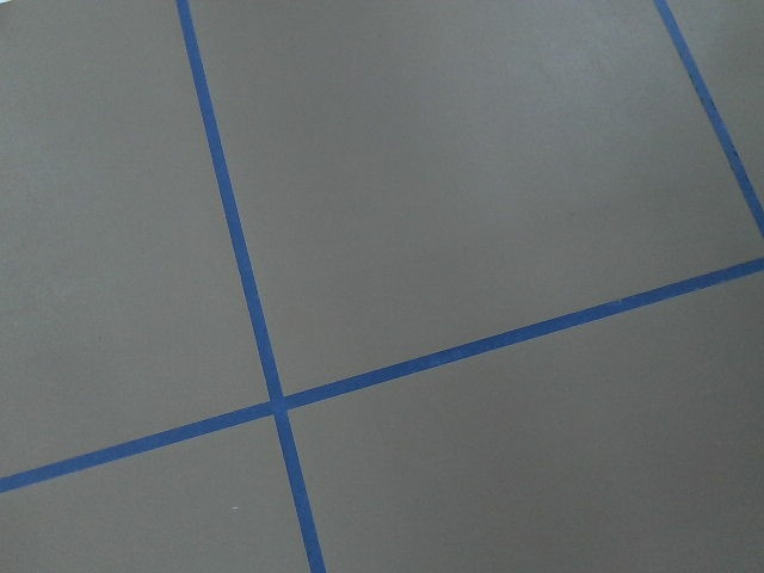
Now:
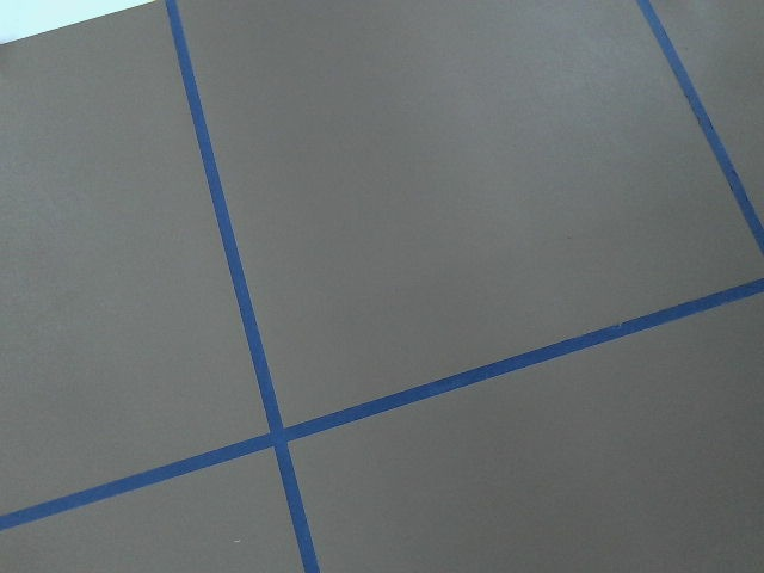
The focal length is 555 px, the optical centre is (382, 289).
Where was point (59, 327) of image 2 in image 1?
[56, 292]
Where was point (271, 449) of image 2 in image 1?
[271, 417]
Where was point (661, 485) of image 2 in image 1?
[659, 458]
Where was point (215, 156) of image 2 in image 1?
[218, 124]
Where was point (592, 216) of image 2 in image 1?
[595, 193]
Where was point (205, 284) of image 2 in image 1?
[206, 252]
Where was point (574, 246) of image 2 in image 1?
[577, 222]
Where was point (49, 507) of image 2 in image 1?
[44, 472]
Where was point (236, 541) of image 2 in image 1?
[234, 508]
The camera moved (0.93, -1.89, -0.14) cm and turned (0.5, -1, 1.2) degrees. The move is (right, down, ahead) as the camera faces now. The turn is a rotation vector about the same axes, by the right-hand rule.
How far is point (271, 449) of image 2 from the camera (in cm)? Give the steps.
In image 1: (271, 417)
Lens distortion: small
Corrected for the turn = (271, 417) rotated by (-0.5, 1, -1.2) degrees = (284, 424)
Disparity in y = 424 - 449 = -25 px
Pixels from centre = 424 - 289 = 135 px
Depth = (focal length * move down - pixels from centre * move ahead) / disparity = (555 * (-1.89) - 135 * (-0.14)) / (-25) = (-1048.95 - (-18.9)) / (-25) = -1030.05 / (-25) = 41.2 cm
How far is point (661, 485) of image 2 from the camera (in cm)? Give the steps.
In image 1: (659, 458)
Lens distortion: small
Corrected for the turn = (659, 458) rotated by (-0.5, 1, -1.2) degrees = (676, 459)
Disparity in y = 459 - 485 = -26 px
Pixels from centre = 459 - 289 = 170 px
Depth = (focal length * move down - pixels from centre * move ahead) / disparity = (555 * (-1.89) - 170 * (-0.14)) / (-26) = (-1048.95 - (-23.8)) / (-26) = -1025.15 / (-26) = 39.4 cm
